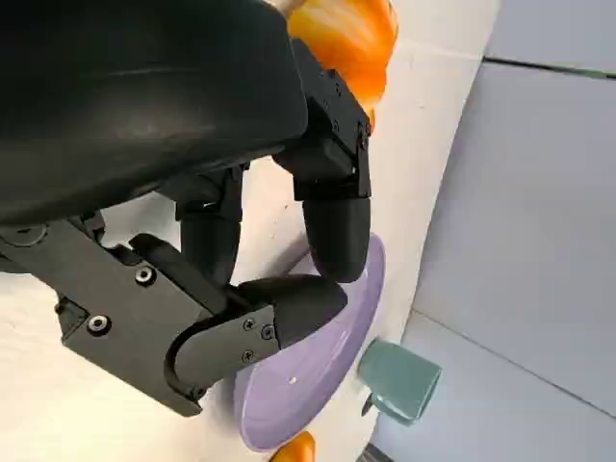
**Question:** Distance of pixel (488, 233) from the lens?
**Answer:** 53.5cm.

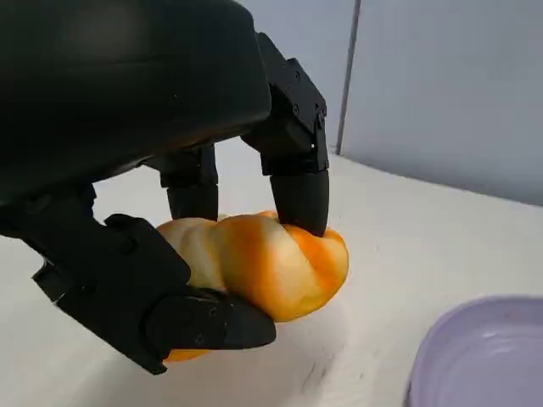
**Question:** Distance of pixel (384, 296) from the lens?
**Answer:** 24.8cm.

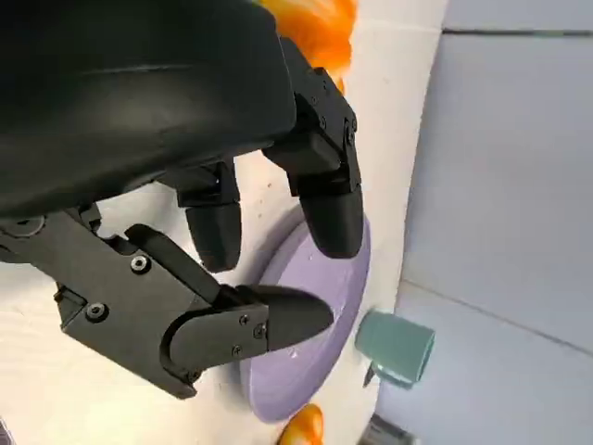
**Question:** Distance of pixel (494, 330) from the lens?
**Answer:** 58.3cm.

